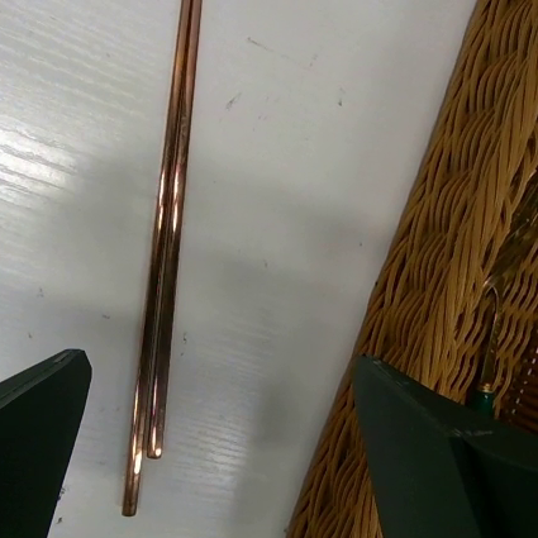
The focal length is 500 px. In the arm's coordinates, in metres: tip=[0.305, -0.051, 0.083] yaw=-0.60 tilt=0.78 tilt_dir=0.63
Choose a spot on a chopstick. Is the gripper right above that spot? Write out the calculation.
Chopstick: at (158, 303)
Spot straight below the gripper: (173, 321)
Gap right in the picture ≈ -0.006 m
Gap up in the picture ≈ 0.008 m
Picture right, in the arm's axes = (cos(yaw), sin(yaw)) = (cos(-0.60), sin(-0.60)) = (0.825, -0.565)
Picture up, in the arm's axes = (-sin(yaw), cos(yaw)) = (0.565, 0.825)
Move = gap right × picture right + gap up × picture up = -0.006 × (0.825, -0.565) + 0.008 × (0.565, 0.825) = (0.000, 0.010) m
Target = tip + move = (0.305, -0.051) + (0.000, 0.010) = (0.305, -0.041) m
Distance to move = √(0.000² + 0.010²) = 0.010 m
Lined up (within 0.02 m)? 0.010 < 0.02, so yes
